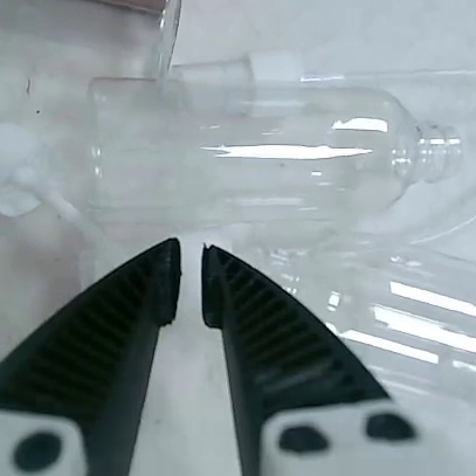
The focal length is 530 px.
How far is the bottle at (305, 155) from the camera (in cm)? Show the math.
Real size ≈ 13.3 cm
Edges: (91, 150), (459, 159)
Size in pixels = √((459 − 91)² + (159 − 150)²) = 368 px
Distance from the camera = focal length × real size / size in pixels = 530 × 13.3 / 368 = 19.2 cm
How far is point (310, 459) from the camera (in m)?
0.070
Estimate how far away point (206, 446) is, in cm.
14.8
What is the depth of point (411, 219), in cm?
18.4
